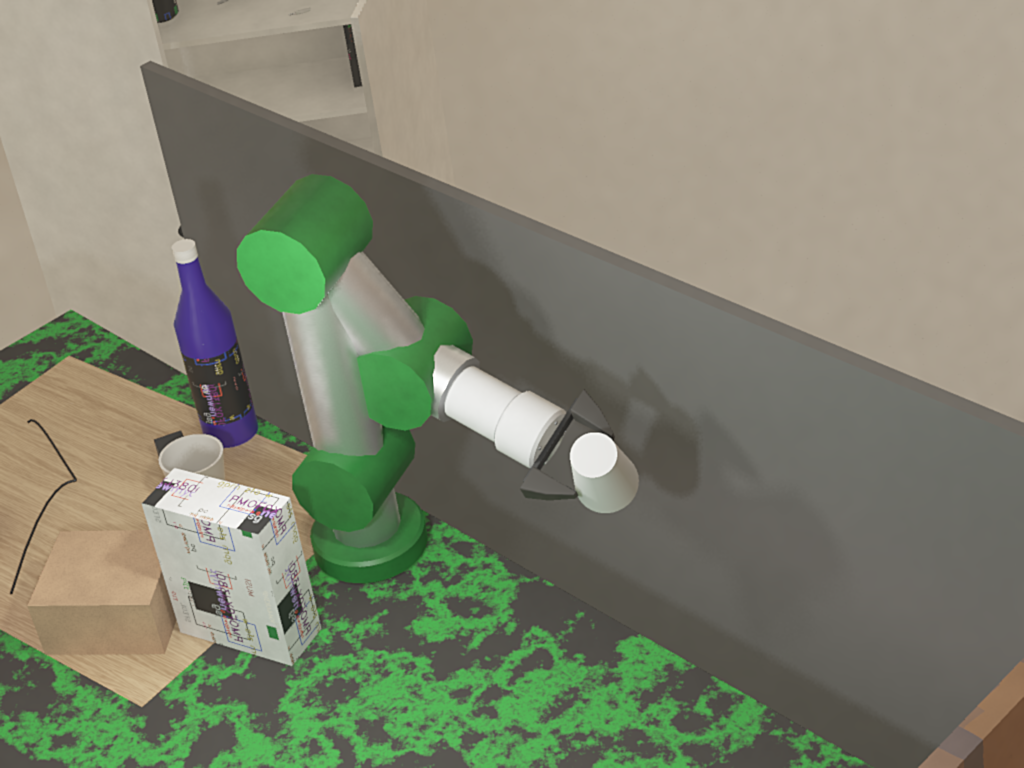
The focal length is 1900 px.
depth at the box @ column 102, row 595 (metres):
2.22
the cup @ column 602, row 474 / the box @ column 102, row 595 distance (metres):
0.62
nearer of the cup @ column 602, row 474 and the surface at column 255, row 1:
cup @ column 602, row 474
the surface at column 258, row 405 depth (metres):
3.12
